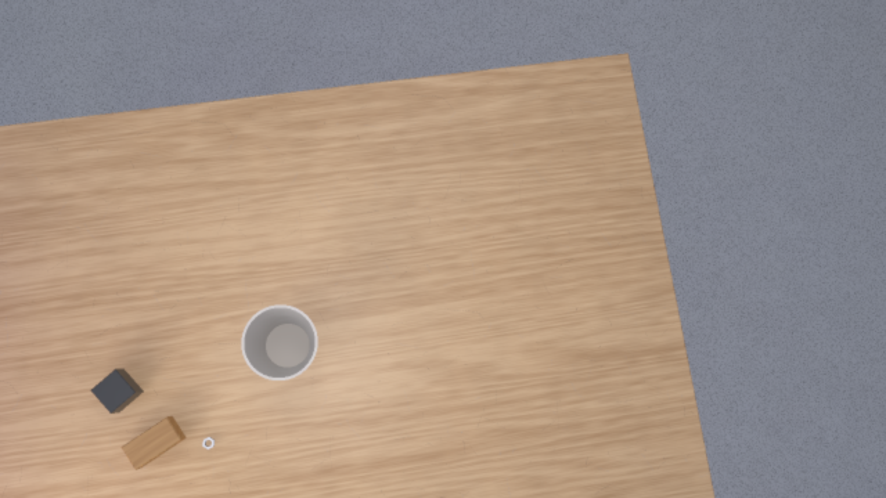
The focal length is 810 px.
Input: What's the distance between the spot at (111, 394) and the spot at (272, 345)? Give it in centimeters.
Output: 19.4 centimetres
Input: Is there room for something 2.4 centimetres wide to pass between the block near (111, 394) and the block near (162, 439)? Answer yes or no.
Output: yes
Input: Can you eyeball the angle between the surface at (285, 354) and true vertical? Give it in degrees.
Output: 90 degrees
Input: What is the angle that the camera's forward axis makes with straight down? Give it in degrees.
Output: 10 degrees
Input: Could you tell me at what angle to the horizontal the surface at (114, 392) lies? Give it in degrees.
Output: 0 degrees
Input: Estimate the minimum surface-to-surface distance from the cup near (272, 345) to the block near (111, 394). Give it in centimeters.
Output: 14.6 centimetres
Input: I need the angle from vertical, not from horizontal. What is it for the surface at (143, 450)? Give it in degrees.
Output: 90 degrees
